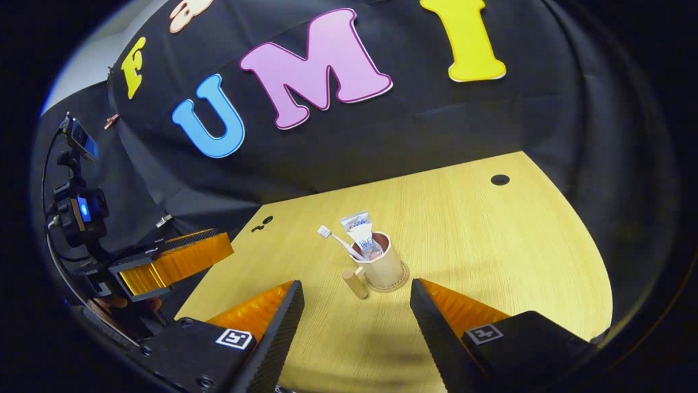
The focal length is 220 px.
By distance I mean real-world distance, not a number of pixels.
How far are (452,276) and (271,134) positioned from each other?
652 mm

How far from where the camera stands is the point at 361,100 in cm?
52.7

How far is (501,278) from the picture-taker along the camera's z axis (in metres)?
0.278

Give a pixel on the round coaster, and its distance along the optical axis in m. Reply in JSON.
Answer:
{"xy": [399, 285], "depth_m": 0.370}

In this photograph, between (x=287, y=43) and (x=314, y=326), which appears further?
(x=287, y=43)

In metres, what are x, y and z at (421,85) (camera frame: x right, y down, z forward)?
(0.184, -0.318, 0.467)

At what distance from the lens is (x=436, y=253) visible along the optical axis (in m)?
0.396

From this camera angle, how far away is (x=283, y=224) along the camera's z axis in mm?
763

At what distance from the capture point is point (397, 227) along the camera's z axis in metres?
0.517

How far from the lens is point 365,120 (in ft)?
1.873

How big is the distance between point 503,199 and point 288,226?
66.1 centimetres

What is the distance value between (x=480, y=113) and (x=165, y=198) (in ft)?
4.633

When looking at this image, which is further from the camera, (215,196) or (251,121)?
(215,196)

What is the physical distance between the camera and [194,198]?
0.907 meters

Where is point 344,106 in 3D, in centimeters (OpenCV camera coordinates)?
(-1.3, -27.5, 54.7)

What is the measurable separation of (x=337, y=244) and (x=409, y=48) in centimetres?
59.2

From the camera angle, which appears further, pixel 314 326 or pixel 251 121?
pixel 251 121

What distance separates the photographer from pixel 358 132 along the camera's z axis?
0.602 meters
